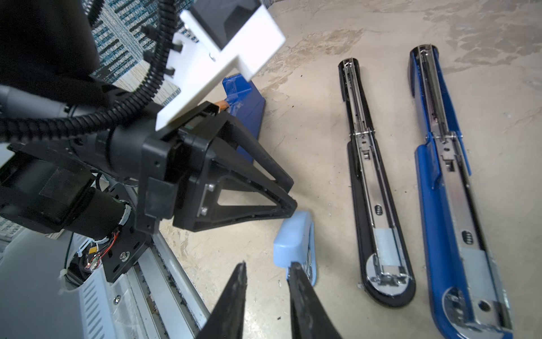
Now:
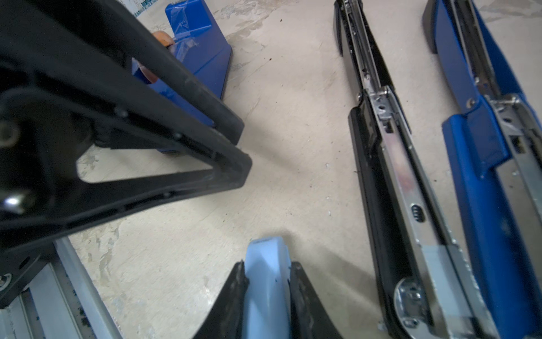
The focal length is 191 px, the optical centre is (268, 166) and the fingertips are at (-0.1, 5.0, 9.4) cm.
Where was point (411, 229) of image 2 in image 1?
[373, 220]
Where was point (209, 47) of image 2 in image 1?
[250, 103]
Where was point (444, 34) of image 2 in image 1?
[417, 85]
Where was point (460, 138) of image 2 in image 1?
[423, 161]
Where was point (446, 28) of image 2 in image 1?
[418, 81]
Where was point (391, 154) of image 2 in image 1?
[366, 173]
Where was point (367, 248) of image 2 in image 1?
[354, 237]
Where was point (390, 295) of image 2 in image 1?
[364, 264]
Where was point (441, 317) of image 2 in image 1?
[383, 267]
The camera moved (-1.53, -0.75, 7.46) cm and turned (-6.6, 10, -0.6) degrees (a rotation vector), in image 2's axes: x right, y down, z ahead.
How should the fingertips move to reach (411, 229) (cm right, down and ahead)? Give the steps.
Same point in image 1: (373, 220)
Lens distortion: small
Corrected for the turn = (373, 220) rotated by (6.6, -10, 0.6) degrees = (331, 195)
Disparity in x = 331 − 411 = -80 px
Pixels from centre = 331 − 268 = 63 px
Depth = (focal length × move right − pixels from centre × move ahead) ÷ disparity = (191 × (-1.53) − 63 × 7.46) ÷ (-80) = (-292.23 − 469.98) ÷ (-80) = -762.21 ÷ (-80) = 9.5 cm
Right of the camera ≈ 7.2 cm
Down from the camera ≈ 2.9 cm
Offset = (right, down, depth) − fingertips = (7.2, 2.9, 9.5) − (-0.1, 5.0, 9.4) = (7.3, -2.1, 0.1) cm
Is that point where the fingertips would close? no
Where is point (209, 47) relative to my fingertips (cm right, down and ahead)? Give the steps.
Same point in image 1: (250, 103)
Lens distortion: small
Corrected for the turn = (250, 103) rotated by (6.6, -10, 0.6) degrees = (215, 74)
Disparity in y = 74 − 47 = 27 px
Pixels from centre = 74 − 166 = -92 px
Depth = (focal length × move down − pixels from centre × move ahead) ÷ disparity = (191 × (-0.75) − (-92) × 7.46) ÷ 27 = (-143.25 − (-686.32)) ÷ 27 = 543.07 ÷ 27 = 20.1 cm
Right of the camera ≈ -6.1 cm
Down from the camera ≈ -11.8 cm
Offset = (right, down, depth) − fingertips = (-6.1, -11.8, 20.1) − (-0.1, 5.0, 9.4) = (-6.0, -16.8, 10.7) cm
Is that point where the fingertips would close? no
